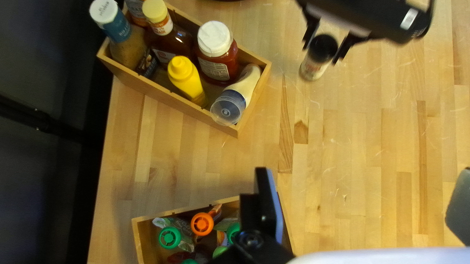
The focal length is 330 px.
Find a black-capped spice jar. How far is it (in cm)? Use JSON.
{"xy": [315, 67], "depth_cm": 54.8}
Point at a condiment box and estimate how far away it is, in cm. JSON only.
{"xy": [148, 88], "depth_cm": 60.8}
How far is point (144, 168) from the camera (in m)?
0.650
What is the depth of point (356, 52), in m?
0.665
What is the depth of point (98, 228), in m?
0.637
